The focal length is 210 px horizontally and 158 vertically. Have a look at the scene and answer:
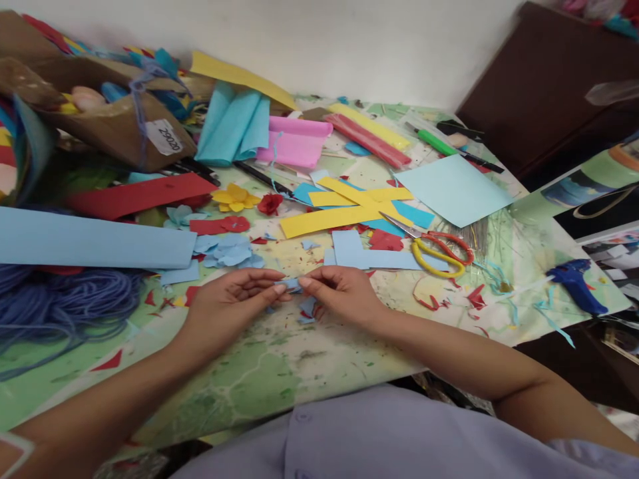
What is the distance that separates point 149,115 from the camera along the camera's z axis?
1.115 ft

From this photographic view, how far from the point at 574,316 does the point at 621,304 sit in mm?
133

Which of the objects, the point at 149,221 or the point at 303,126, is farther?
the point at 303,126

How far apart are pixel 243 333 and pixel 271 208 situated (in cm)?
23.2

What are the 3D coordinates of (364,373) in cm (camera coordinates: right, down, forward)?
(5.6, 21.6, 24.5)

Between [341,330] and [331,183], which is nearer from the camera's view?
[341,330]

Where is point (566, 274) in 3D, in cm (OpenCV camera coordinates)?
(43.6, 8.2, 29.1)

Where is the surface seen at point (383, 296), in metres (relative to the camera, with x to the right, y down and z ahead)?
(0.095, 0.111, 0.295)

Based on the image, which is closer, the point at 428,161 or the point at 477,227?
the point at 477,227

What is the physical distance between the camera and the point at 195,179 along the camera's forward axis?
38.5 centimetres

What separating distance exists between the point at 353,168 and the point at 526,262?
43.1 centimetres

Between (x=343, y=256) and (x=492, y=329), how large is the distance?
0.268 m

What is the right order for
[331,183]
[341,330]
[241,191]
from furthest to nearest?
[331,183]
[241,191]
[341,330]

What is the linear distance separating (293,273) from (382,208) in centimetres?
22.0

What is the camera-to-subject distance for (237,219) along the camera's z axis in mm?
363

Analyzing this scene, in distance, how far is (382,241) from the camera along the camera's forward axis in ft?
1.124

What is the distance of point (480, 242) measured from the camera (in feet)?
1.141

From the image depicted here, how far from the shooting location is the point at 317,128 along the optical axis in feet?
1.383

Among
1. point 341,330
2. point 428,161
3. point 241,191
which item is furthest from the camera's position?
point 428,161

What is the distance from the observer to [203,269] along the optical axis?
32.3 cm

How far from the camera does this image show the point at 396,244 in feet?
1.114

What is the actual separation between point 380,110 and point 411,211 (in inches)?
19.02

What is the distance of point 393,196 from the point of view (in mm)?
399
